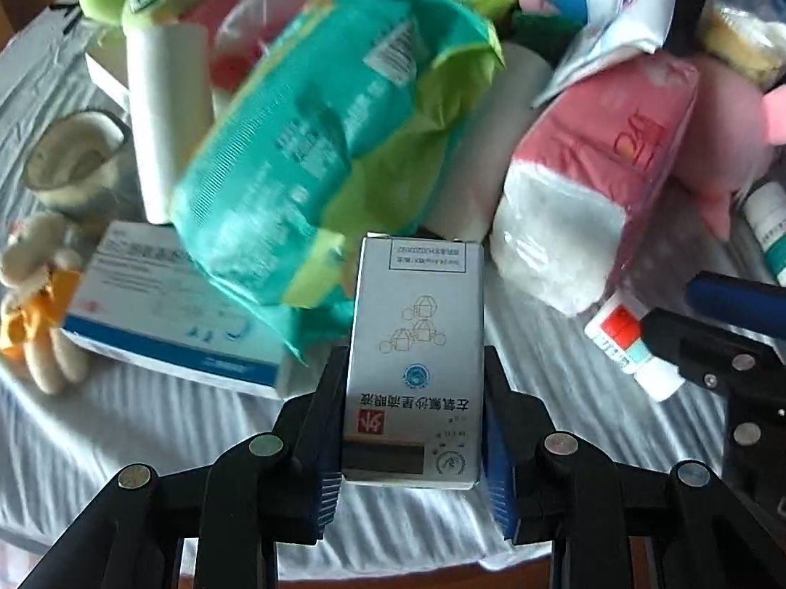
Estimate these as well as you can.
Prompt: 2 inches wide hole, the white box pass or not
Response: yes

